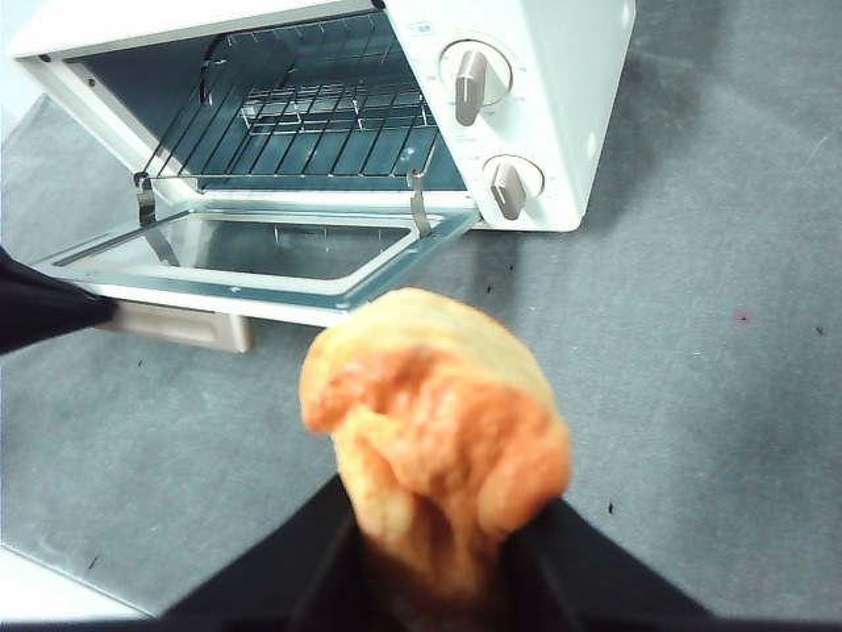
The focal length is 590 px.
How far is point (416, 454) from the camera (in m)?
0.08
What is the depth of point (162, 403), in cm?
46.1
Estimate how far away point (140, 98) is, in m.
0.46
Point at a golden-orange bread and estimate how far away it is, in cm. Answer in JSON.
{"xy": [434, 402], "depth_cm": 8.2}
